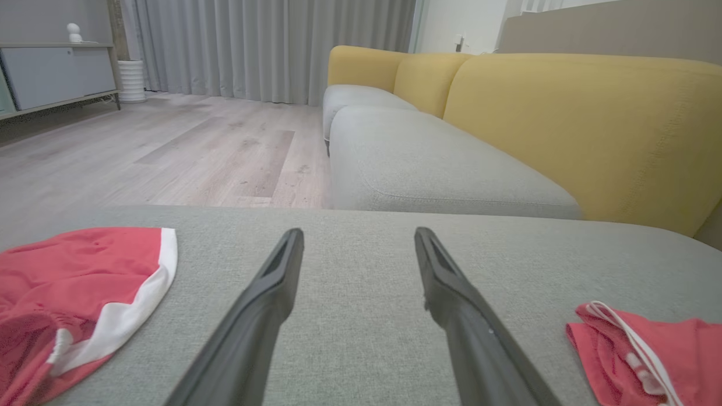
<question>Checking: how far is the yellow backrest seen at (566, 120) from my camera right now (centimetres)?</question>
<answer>81.0 centimetres</answer>
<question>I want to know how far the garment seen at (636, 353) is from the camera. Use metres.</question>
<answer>0.194 metres</answer>
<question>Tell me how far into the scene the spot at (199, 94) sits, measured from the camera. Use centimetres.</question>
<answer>334.6 centimetres</answer>
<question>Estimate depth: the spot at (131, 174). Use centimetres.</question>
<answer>127.1 centimetres</answer>
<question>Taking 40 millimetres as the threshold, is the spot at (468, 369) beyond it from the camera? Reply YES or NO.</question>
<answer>YES</answer>
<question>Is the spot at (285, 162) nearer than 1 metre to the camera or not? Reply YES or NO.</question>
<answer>NO</answer>
